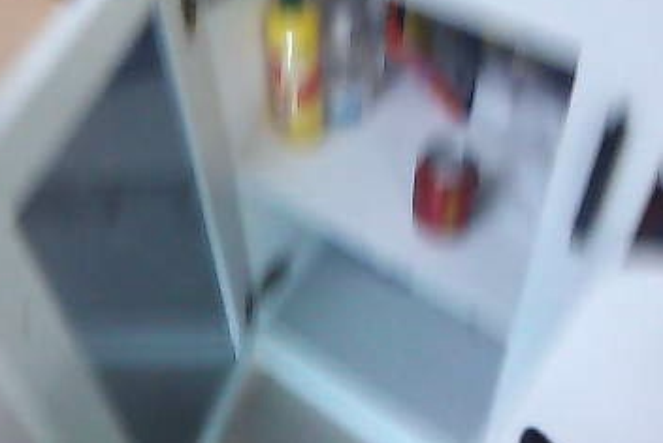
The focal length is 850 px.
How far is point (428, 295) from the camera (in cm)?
134.1
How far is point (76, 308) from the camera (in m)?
0.76
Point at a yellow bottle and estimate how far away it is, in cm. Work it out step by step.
Position in the image: (292, 17)
Endpoints: (269, 66), (321, 63)
Apparent span = sqrt((321 - 269)^2 + (66 - 63)^2) = 52 px
True span ≈ 6.0 cm
Depth = focal length * true span / apparent span = 850 * 6.0 / 52 = 98.1 cm
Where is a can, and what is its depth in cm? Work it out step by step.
Position in the image: (449, 174)
Endpoints: (445, 142), (445, 232)
Apparent span = 232 - 142 = 90 px
True span ≈ 9.7 cm
Depth = focal length * true span / apparent span = 850 * 9.7 / 90 = 91.6 cm
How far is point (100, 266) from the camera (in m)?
0.78
